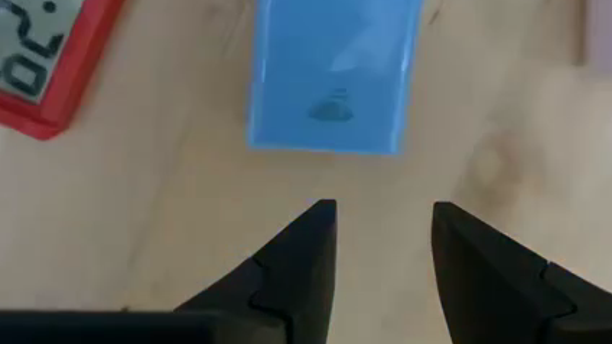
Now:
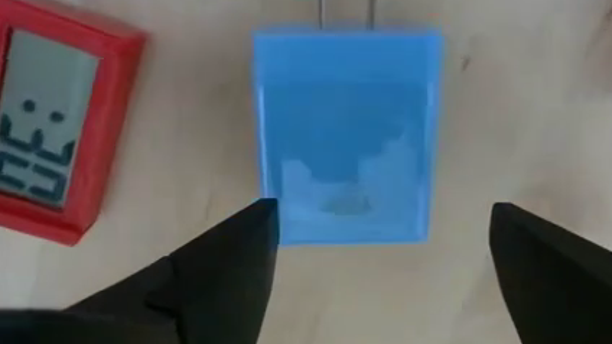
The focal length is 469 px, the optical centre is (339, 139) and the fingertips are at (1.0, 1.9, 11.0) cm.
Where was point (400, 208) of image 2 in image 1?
[376, 121]
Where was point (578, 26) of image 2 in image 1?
out of view
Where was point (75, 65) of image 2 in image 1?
out of view
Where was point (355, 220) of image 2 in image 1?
[335, 128]
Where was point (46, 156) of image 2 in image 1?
[31, 47]
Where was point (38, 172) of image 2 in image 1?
[19, 62]
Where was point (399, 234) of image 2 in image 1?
[373, 146]
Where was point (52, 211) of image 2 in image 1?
[28, 104]
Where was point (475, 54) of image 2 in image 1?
[444, 9]
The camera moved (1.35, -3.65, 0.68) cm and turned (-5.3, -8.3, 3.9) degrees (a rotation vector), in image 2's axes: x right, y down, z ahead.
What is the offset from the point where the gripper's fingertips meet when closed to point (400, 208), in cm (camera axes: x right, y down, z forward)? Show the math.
Same point in image 1: (376, 121)
Lens distortion: small
Corrected for the turn = (376, 121) rotated by (5.3, 8.3, -3.9) degrees = (443, 71)
Parallax in y = 71 - 208 = -137 px
Pixels from centre = 71 - 139 = -68 px
Depth = (focal length × move down - pixels from centre × move ahead) / parallax = (469 × (-3.65) - (-68) × 0.68) / (-137) = (-1711.85 - (-46.24)) / (-137) = -1665.61 / (-137) = 12.2 cm
Right of the camera = (x - centre x) × depth / focal length = (400 - 339) × 12.2 / 469 = 1.6 cm
Down from the camera = (y - centre y) × depth / focal length = (208 - 139) × 12.2 / 469 = 1.8 cm
Offset = (right, down, depth) - fingertips = (1.6, 1.8, 12.2) - (1.0, 1.9, 11.0) = (0.6, -0.1, 1.2) cm
Would the fingertips close on that exact spot? maybe
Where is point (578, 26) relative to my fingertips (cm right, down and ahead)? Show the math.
Same point in image 1: out of view, so can't triangulate
Depth by eye ≈ 13.9 cm
Right of the camera = (x - centre x) × depth / focal length = (578 - 339) × 13.9 / 469 = 7.1 cm
Down from the camera = (y - centre y) × depth / focal length = (26 - 139) × 13.9 / 469 = -3.3 cm
Offset = (right, down, depth) - fingertips = (7.1, -3.3, 13.9) - (1.0, 1.9, 11.0) = (6.1, -5.2, 2.9) cm
Would the fingertips close on that exact spot? no
